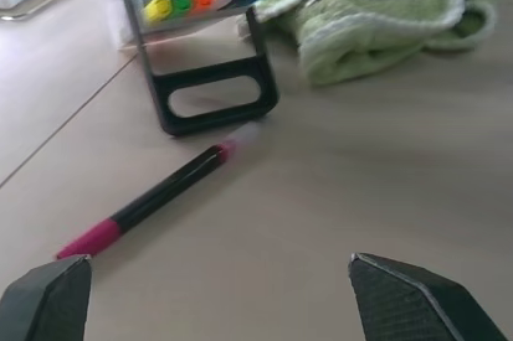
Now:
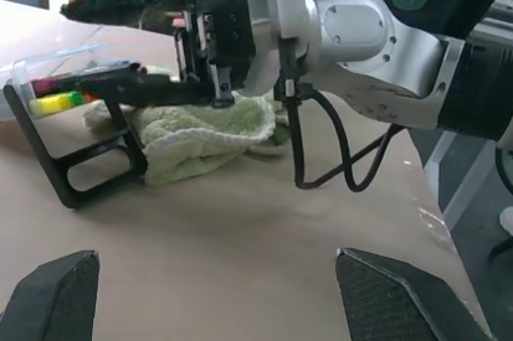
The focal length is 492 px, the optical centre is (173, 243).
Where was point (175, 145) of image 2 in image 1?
[339, 34]
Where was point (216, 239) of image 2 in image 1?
[392, 136]
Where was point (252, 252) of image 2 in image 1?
[438, 147]
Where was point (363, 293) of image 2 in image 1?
on the gripper
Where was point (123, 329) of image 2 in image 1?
[287, 221]
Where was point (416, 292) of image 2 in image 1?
on the gripper
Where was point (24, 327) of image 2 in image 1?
on the gripper
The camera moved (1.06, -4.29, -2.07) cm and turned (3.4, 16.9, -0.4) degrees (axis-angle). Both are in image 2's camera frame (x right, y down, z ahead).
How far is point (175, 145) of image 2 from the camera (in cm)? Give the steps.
Match in image 1: (339, 34)
Lens distortion: small
With the camera's turn undone = (339, 34) rotated by (-3.4, -16.9, 0.4) degrees = (187, 78)
Parallax in y = 78 - 145 = -67 px
Pixels from centre = 78 - 243 = -165 px
Depth = (focal length * move down - pixels from centre * move ahead) / parallax = (492 * (-4.29) - (-165) * (-2.07)) / (-67) = (-2110.68 - 341.55) / (-67) = -2452.23 / (-67) = 36.6 cm
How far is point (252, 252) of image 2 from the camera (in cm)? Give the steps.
Match in image 1: (438, 147)
Lens distortion: small
With the camera's turn undone = (438, 147) rotated by (-3.4, -16.9, 0.4) degrees = (271, 187)
Parallax in y = 187 - 252 = -65 px
Pixels from centre = 187 - 243 = -56 px
Depth = (focal length * move down - pixels from centre * move ahead) / parallax = (492 * (-4.29) - (-56) * (-2.07)) / (-65) = (-2110.68 - 115.92) / (-65) = -2226.6 / (-65) = 34.3 cm
